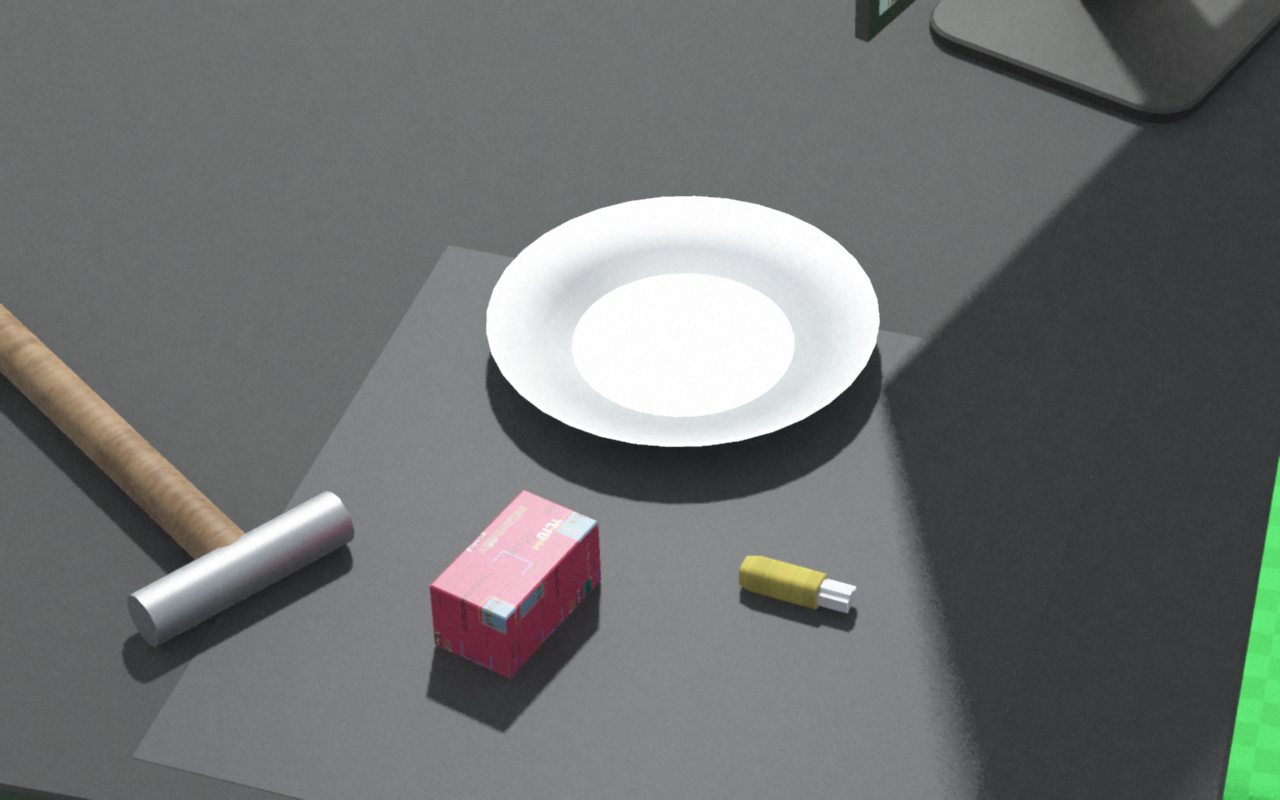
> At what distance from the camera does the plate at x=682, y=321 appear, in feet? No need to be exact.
About 6 feet.
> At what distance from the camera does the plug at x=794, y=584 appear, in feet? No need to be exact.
About 5 feet.
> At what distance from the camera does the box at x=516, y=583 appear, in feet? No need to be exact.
About 5 feet.
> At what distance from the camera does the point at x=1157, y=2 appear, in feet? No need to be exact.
About 6 feet.
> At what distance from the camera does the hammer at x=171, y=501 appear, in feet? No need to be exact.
About 5 feet.
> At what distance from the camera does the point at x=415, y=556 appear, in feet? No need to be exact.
About 5 feet.
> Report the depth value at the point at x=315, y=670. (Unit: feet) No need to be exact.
About 5 feet.
